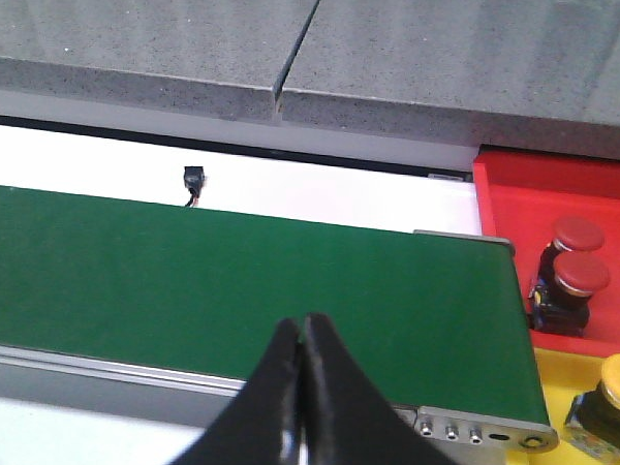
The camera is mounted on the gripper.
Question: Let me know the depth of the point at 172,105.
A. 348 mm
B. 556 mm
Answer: B

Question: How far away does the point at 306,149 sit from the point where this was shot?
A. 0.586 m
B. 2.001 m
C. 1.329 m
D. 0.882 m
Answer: A

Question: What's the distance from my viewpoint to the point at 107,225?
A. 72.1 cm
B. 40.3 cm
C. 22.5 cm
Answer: B

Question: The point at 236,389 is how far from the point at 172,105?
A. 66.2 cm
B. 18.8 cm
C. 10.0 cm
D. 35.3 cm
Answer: D

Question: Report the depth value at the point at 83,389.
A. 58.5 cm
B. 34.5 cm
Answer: B

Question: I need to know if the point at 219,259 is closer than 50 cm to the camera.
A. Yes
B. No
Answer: A

